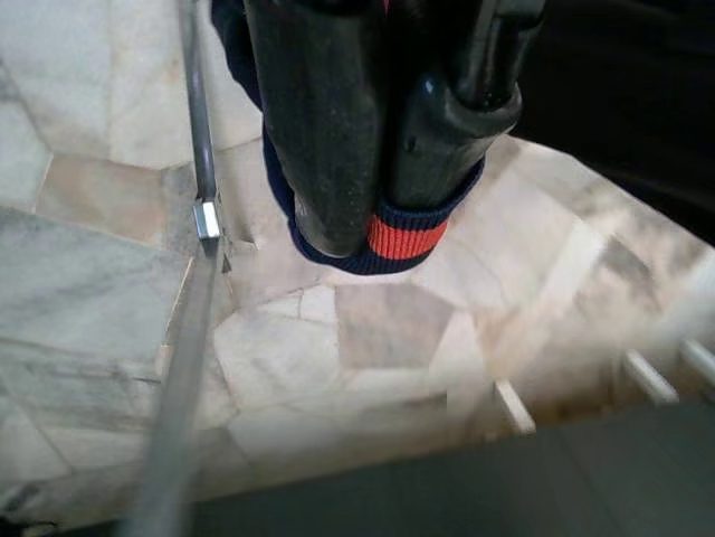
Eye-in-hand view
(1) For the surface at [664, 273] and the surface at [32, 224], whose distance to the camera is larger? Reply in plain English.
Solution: As for the surface at [664, 273] and the surface at [32, 224], the farther away is the surface at [664, 273].
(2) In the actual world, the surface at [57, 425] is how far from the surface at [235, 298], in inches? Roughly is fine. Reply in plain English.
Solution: Straight-line distance, the surface at [57, 425] to the surface at [235, 298]: 20 in.
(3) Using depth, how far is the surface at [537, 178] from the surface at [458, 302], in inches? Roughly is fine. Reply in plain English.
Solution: Taking depth into account, the surface at [537, 178] and the surface at [458, 302] are 13 in apart.
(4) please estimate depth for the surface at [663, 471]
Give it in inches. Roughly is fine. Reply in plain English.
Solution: The depth of the surface at [663, 471] is 34 in.
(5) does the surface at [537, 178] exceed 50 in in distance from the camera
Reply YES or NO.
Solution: NO
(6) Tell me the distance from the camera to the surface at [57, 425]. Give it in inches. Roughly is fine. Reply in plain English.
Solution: From the viewpoint of this photo, the surface at [57, 425] is 38 in away.
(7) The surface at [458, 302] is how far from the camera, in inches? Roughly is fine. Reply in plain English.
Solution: From the viewpoint of this photo, the surface at [458, 302] is 41 in away.
